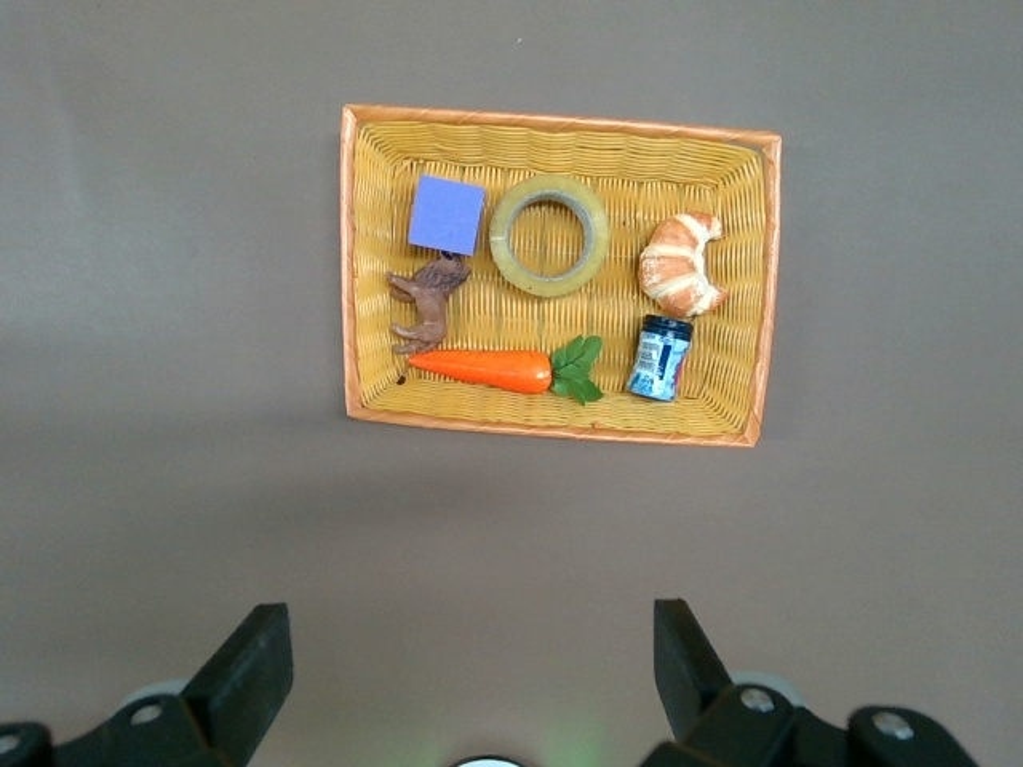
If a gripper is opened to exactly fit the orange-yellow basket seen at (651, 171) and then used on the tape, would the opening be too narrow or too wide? too wide
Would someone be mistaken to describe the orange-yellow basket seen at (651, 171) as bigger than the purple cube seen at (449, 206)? no
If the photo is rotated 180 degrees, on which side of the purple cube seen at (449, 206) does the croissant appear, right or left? left
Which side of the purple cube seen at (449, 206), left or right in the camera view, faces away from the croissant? left
